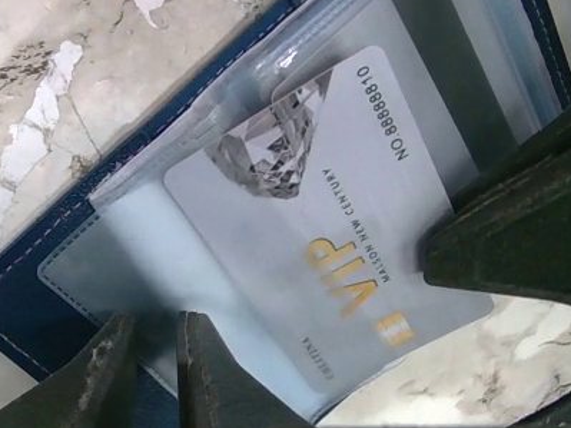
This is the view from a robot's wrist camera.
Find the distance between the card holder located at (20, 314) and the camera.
13.4 cm
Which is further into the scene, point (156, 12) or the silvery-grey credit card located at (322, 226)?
the silvery-grey credit card located at (322, 226)
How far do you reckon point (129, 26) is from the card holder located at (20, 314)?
6.8 cm
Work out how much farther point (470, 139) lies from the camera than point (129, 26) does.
4.1 cm
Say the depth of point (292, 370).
16.7 cm
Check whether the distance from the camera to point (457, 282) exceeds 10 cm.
yep
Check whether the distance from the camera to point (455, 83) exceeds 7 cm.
yep
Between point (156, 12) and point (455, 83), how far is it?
7.7 cm
